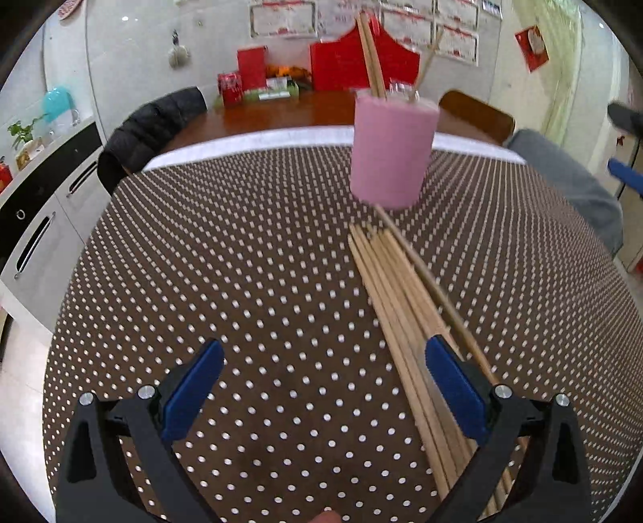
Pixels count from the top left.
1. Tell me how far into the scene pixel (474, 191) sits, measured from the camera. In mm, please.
Somewhere near 268 mm.
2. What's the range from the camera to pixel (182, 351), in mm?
Pixel (182, 351) sits about 139 mm away.
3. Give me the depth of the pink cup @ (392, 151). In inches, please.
Approximately 7.9 in.
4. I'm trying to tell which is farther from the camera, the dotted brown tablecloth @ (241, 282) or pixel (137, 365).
The dotted brown tablecloth @ (241, 282) is more distant.
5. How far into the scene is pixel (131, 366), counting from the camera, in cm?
About 12.5 cm.
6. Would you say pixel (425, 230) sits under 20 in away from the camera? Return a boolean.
true
